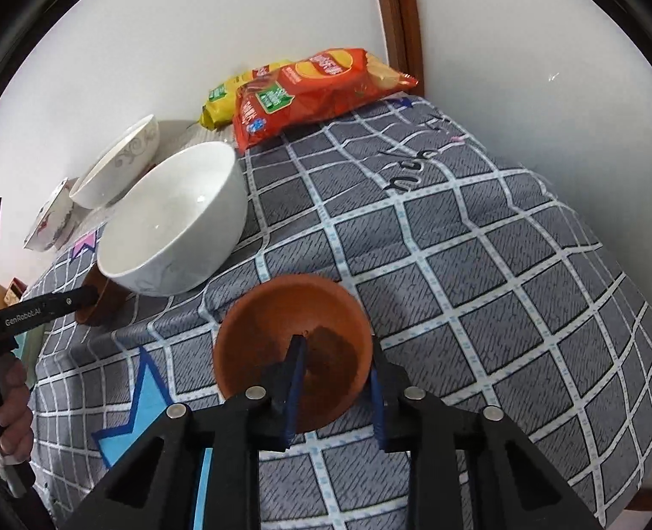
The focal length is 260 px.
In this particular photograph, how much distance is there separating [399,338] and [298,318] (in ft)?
0.162

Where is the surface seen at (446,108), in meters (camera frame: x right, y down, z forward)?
(0.213, -0.286, 0.378)

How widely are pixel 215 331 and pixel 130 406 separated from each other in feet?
0.313

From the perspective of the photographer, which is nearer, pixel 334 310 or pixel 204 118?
pixel 334 310

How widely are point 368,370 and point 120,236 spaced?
195mm

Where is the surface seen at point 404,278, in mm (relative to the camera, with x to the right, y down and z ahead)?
(42, 7, 137)

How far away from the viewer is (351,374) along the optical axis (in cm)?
10.1

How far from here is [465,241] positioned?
0.139m

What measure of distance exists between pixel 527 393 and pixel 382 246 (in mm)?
115

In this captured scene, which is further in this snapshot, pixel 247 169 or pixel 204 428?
pixel 247 169

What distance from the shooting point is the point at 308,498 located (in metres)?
0.084

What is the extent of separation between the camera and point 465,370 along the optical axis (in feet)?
0.338

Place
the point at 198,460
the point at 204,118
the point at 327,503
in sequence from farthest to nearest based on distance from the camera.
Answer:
1. the point at 204,118
2. the point at 327,503
3. the point at 198,460

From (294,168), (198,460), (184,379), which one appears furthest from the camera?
(294,168)

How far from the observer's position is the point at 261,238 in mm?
180

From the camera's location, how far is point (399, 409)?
69 mm

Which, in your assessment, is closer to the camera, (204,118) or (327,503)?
(327,503)

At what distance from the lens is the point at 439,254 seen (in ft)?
0.457

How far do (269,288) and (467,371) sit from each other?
0.101 metres

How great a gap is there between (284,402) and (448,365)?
3.09 inches

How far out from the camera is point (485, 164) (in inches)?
6.07

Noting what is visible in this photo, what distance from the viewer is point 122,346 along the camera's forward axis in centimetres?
14.3

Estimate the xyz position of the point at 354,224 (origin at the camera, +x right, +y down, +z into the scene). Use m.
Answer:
(0.016, -0.023, 0.146)
